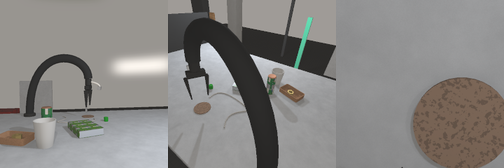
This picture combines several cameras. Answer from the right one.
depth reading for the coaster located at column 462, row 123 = 204 millimeters.
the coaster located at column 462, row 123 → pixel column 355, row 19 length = 132 millimeters.
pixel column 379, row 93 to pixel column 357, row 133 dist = 47 millimeters.
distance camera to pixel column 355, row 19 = 201 millimeters.
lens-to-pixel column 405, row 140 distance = 222 millimeters.
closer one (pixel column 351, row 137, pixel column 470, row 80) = Pixel column 470, row 80.
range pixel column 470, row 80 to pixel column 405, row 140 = 86 millimeters.
